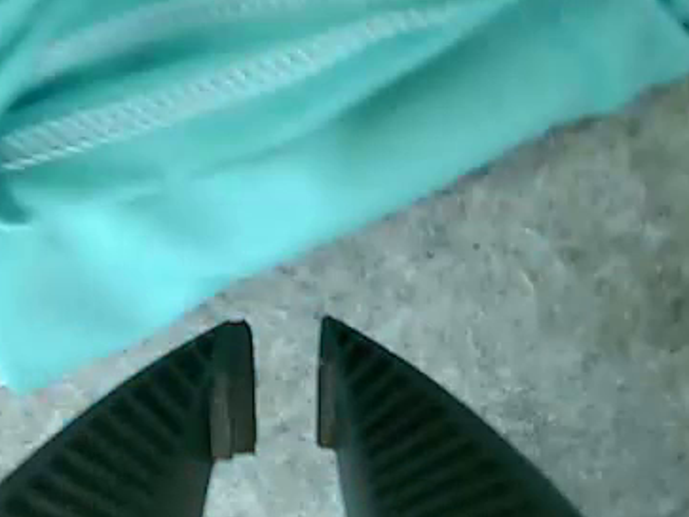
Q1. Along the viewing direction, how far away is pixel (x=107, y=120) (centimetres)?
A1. It's about 14 centimetres away.

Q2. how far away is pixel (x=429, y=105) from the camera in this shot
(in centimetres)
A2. I'd say 14 centimetres.

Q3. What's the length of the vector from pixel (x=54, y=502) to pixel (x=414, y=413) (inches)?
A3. Somewhere around 2 inches.

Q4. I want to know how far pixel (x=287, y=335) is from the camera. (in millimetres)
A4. Its depth is about 185 millimetres.

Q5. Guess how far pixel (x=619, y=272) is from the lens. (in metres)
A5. Roughly 0.18 metres.

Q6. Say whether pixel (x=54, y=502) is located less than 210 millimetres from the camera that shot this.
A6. yep

